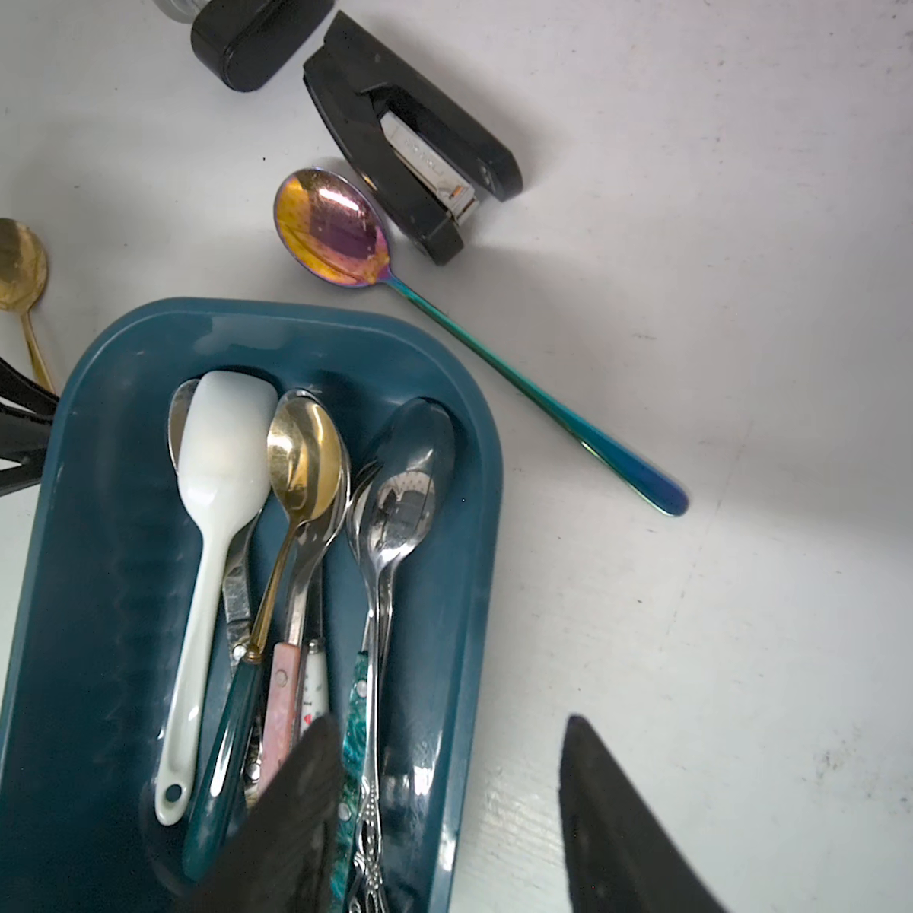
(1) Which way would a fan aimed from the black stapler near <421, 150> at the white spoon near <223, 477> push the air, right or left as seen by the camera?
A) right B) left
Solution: B)
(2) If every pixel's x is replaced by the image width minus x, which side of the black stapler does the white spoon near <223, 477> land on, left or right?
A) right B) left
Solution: A)
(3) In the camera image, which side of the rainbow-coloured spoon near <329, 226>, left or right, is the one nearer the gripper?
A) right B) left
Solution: A)
